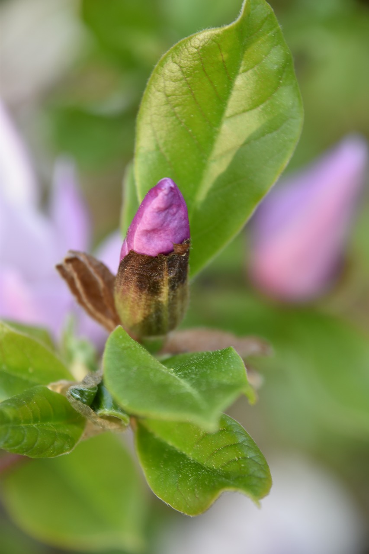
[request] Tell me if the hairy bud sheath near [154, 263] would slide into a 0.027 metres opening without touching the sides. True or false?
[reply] true
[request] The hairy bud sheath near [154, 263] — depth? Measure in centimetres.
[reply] 20 centimetres
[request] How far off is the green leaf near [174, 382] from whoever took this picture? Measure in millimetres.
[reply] 177 millimetres
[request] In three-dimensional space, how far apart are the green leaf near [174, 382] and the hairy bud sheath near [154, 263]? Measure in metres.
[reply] 0.03 metres
